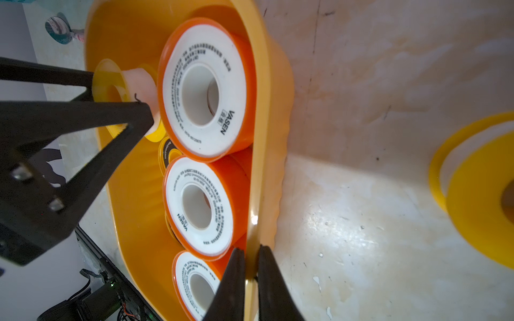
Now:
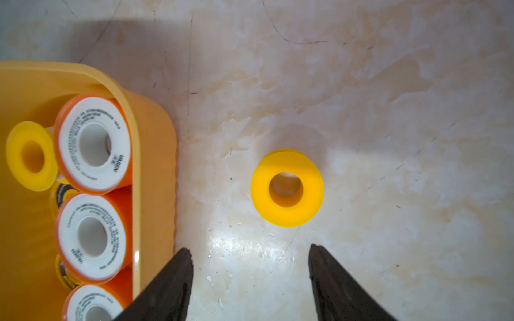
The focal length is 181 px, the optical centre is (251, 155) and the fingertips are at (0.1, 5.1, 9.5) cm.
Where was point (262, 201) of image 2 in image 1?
[473, 212]
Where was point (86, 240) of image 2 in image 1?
[190, 208]
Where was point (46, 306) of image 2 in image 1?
[160, 251]
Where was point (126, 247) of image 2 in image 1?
[233, 229]
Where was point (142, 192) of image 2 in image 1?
[263, 169]
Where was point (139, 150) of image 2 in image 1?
[268, 104]
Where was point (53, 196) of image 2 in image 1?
[160, 153]
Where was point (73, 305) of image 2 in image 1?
[179, 264]
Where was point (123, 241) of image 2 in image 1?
[229, 222]
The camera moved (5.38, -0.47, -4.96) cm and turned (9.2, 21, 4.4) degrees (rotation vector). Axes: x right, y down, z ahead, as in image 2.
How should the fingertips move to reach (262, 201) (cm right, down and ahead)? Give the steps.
In image 1: (473, 212)
Lens distortion: small
With the camera's turn undone = (473, 212) rotated by (-9.2, -21, -4.4) degrees = (364, 213)
Parallax in x = 364 − 262 = 102 px
Pixels from centre = 364 − 251 = 113 px
Depth = (focal length × move right − pixels from centre × move ahead) ÷ parallax = (181 × 5.38 − 113 × (-4.96)) ÷ 102 = (973.78 − (-560.48)) ÷ 102 = 1534.26 ÷ 102 = 15.0 cm
Right of the camera ≈ 0.9 cm
Down from the camera ≈ 3.5 cm
From the fingertips = (right, down, depth) − fingertips = (0.9, 3.5, 15.0) − (0.1, 5.1, 9.5) = (0.8, -1.6, 5.5) cm
Between the fingers? no
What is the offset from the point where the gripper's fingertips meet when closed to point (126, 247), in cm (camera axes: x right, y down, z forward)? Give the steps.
In image 1: (233, 229)
Lens distortion: small
With the camera's turn undone = (233, 229) rotated by (-9.2, -21, -4.4) degrees = (163, 281)
Parallax in x = 163 − 126 = 37 px
Pixels from centre = 163 − 251 = -88 px
Depth = (focal length × move right − pixels from centre × move ahead) ÷ parallax = (181 × 5.38 − (-88) × (-4.96)) ÷ 37 = (973.78 − 436.48) ÷ 37 = 537.3 ÷ 37 = 14.5 cm
Right of the camera ≈ -10.1 cm
Down from the camera ≈ 6.9 cm
From the fingertips = (right, down, depth) − fingertips = (-10.1, 6.9, 14.5) − (0.1, 5.1, 9.5) = (-10.2, 1.8, 5.0) cm
Between the fingers? no
